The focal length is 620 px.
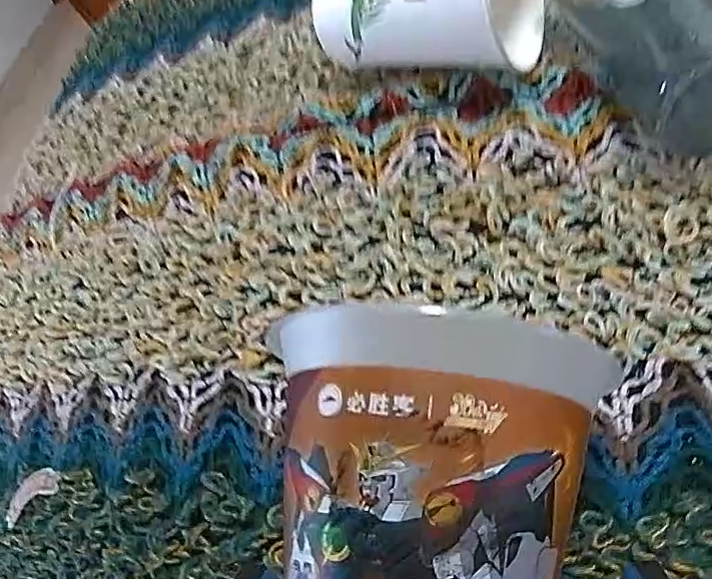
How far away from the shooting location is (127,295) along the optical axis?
0.28 m

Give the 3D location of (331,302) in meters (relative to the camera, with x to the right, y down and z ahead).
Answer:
(-0.009, 0.005, 0.229)

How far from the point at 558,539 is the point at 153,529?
0.16 metres

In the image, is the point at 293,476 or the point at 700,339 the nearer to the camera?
the point at 293,476

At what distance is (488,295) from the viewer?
20.8 cm

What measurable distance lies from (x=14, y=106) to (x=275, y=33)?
233.3 cm

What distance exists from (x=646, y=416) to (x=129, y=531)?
19.4 cm

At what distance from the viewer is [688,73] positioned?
0.17 metres

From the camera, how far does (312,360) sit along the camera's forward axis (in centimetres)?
13.0

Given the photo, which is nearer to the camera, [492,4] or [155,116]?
[492,4]

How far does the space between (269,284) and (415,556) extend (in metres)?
0.15

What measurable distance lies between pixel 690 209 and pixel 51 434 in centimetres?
28.6

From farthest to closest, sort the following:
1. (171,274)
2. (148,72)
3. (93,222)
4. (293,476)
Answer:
(148,72)
(93,222)
(171,274)
(293,476)

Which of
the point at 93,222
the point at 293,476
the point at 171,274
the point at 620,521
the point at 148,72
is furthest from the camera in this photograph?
the point at 148,72

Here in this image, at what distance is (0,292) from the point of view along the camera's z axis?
1.108 ft

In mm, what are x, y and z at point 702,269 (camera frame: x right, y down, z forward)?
(113, -10, 183)

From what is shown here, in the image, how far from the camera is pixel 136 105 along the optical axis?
369mm

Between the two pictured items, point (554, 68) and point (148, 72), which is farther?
point (148, 72)

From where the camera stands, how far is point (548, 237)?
0.21 meters

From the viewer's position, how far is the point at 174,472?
22.4 cm

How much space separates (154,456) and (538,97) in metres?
0.21

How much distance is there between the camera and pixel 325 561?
11.6 cm

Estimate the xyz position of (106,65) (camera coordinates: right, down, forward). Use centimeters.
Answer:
(-19.4, -17.8, 42.8)
